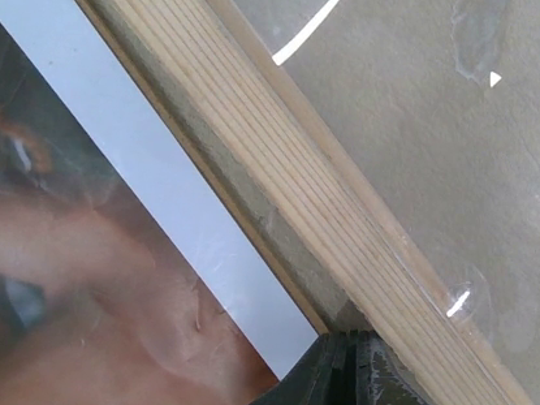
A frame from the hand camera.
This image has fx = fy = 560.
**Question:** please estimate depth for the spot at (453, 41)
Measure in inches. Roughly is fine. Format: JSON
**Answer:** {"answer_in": 5}

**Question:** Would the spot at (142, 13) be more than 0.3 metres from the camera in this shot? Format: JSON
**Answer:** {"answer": false}

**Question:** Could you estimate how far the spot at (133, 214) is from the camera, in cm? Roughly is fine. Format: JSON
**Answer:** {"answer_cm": 14}

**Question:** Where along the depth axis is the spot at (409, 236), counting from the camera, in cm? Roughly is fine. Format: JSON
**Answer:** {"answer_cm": 14}

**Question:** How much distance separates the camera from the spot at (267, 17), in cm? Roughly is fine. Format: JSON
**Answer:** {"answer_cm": 14}

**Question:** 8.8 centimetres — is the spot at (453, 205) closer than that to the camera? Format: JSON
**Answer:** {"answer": false}

